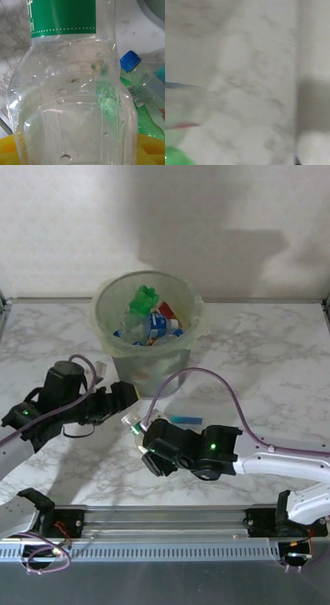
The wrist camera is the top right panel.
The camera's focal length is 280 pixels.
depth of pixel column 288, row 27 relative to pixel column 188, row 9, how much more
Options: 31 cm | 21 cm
31 cm
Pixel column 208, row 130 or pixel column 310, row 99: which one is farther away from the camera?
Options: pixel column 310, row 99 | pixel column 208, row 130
pixel column 310, row 99
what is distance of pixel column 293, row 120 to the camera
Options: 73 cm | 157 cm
73 cm
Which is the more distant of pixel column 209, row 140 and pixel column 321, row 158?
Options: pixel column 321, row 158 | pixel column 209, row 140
pixel column 321, row 158
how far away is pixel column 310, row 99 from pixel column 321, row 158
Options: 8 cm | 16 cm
16 cm
